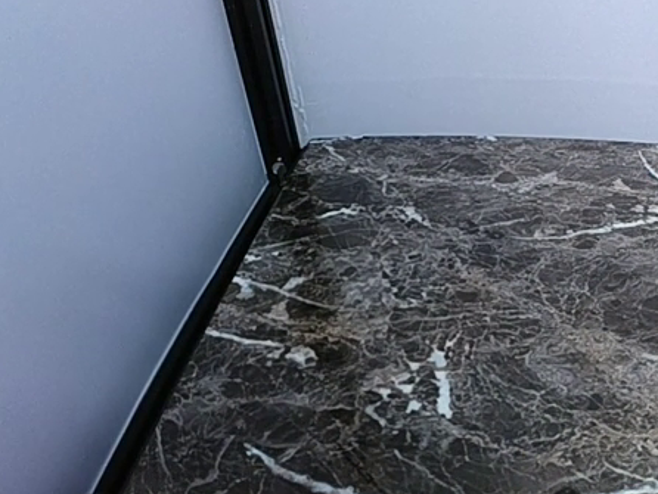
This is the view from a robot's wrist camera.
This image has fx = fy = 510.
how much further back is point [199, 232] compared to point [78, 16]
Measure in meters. 0.135
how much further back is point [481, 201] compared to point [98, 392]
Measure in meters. 0.077
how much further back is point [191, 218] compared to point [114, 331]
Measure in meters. 0.083
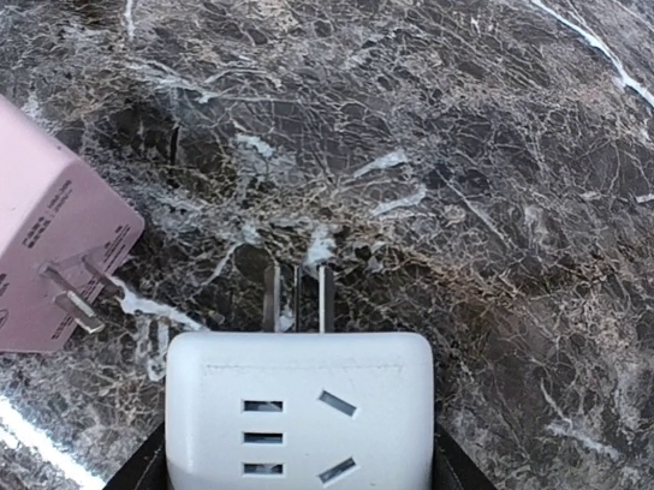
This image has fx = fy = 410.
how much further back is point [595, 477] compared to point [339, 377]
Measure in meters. 0.051
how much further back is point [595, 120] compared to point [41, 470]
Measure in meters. 0.061
